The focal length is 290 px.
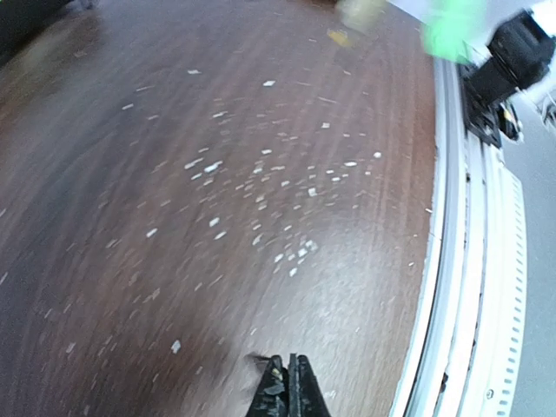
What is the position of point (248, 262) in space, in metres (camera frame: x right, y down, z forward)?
(-0.024, 0.029, 0.184)

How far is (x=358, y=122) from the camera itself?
0.257 metres

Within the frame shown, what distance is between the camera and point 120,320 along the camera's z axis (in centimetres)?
14.8

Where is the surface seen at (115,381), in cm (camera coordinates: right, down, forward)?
(-10.1, 9.7, 13.4)

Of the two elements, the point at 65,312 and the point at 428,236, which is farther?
the point at 428,236

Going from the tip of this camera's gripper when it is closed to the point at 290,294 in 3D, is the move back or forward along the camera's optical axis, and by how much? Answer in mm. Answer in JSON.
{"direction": "forward", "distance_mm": 90}

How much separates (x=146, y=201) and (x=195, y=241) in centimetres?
4.4

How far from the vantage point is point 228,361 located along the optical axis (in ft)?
0.518

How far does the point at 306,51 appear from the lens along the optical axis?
10.97 inches

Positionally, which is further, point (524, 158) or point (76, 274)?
point (524, 158)

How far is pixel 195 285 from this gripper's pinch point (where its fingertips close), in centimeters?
9.5

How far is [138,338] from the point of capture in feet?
0.486

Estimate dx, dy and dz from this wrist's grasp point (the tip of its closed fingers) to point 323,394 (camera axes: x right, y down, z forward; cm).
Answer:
(2.3, 6.3, 7.1)

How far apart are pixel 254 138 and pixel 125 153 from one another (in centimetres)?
9.9

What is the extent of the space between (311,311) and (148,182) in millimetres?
139

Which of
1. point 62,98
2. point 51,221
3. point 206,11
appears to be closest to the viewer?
point 51,221

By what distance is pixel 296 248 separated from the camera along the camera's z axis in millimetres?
196

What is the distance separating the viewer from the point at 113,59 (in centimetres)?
21.2

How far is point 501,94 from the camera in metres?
0.307

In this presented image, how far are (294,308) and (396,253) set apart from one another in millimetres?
94

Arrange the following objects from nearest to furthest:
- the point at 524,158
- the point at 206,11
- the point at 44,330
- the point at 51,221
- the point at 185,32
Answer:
the point at 44,330 → the point at 51,221 → the point at 185,32 → the point at 206,11 → the point at 524,158

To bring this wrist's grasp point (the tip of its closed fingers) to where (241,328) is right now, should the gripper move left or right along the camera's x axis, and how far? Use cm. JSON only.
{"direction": "left", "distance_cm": 2.9}

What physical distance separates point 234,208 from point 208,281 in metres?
0.052

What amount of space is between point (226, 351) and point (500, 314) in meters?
0.257

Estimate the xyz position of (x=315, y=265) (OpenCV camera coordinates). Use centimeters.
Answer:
(2.0, 3.3, 19.5)

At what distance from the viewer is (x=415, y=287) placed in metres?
0.211

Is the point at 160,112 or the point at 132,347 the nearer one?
the point at 132,347
